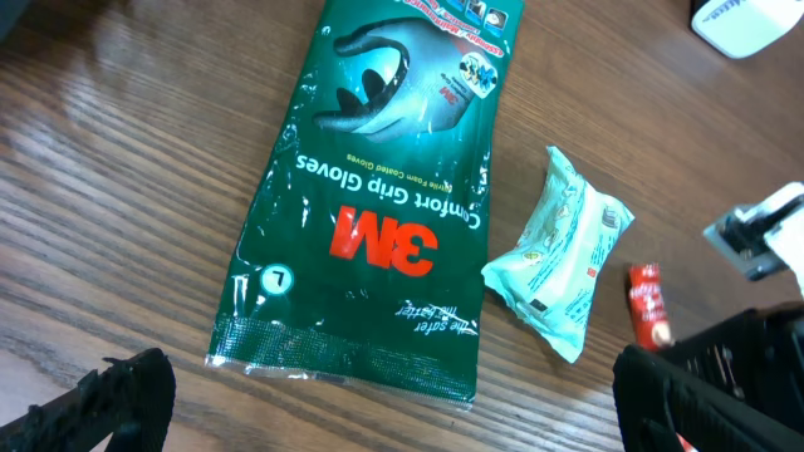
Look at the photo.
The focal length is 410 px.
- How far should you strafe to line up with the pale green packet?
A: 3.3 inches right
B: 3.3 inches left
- A: 3.3 inches right
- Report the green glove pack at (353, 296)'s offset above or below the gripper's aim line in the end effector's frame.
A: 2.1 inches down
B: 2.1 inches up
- A: 2.1 inches down
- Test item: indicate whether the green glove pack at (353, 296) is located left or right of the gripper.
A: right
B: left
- B: left
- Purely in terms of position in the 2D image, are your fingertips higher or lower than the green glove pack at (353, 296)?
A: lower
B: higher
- A: lower
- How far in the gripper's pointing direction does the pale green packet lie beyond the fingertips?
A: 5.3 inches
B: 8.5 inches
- A: 5.3 inches
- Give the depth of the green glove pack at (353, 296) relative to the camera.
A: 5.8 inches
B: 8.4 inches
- B: 8.4 inches
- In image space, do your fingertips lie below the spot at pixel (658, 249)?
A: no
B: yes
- B: yes
